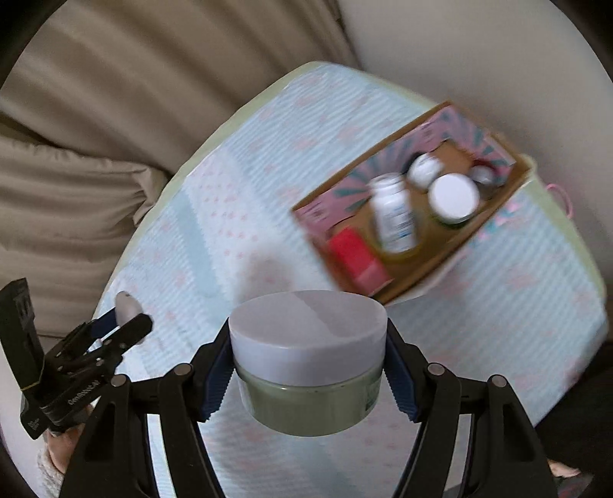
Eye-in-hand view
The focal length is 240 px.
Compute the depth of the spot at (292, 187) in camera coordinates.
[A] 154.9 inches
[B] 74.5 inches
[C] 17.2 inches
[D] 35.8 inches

[C]

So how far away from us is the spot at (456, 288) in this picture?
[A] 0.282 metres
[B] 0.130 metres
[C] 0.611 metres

[A]

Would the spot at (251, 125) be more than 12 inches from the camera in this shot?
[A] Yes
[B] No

[A]

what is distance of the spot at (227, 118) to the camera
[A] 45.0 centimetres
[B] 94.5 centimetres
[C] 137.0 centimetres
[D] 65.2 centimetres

[D]

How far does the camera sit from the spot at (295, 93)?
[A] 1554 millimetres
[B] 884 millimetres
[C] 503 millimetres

[C]

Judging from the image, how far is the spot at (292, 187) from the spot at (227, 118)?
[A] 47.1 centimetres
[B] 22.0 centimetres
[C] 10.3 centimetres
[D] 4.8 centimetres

[A]

